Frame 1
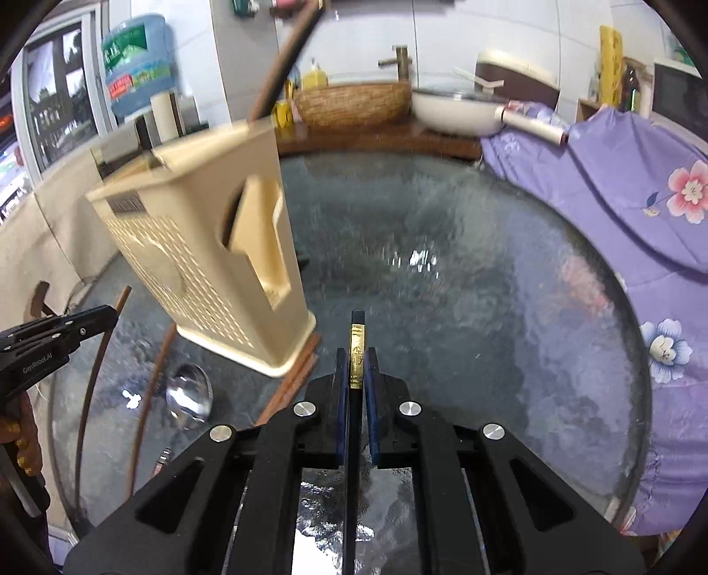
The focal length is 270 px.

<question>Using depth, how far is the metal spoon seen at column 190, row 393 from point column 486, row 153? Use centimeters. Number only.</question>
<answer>73</answer>
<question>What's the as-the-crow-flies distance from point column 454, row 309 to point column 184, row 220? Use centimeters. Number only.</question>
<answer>20</answer>
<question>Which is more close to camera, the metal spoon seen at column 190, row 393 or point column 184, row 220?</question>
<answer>point column 184, row 220</answer>
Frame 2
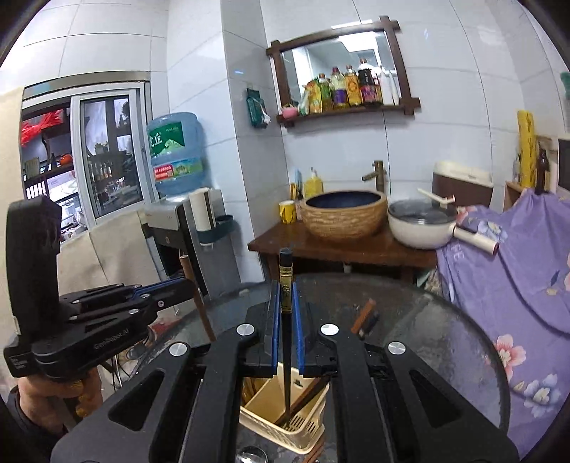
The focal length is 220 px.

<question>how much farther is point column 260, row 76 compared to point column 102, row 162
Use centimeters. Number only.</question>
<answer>20</answer>
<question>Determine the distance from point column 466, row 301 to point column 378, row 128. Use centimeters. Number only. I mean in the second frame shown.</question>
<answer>87</answer>
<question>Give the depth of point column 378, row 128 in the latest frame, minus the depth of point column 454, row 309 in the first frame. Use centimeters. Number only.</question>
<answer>73</answer>
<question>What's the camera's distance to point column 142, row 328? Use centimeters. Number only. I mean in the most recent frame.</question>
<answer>10</answer>
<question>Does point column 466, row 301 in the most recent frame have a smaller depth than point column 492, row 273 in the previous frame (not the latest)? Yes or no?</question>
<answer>No</answer>
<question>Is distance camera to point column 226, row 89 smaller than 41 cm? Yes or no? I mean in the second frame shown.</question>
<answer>No</answer>
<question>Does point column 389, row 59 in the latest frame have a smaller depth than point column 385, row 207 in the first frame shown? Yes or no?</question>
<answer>No</answer>
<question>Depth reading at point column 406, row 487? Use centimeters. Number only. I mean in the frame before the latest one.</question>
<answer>12</answer>
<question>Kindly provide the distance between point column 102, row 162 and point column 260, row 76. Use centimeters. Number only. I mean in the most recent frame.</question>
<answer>97</answer>
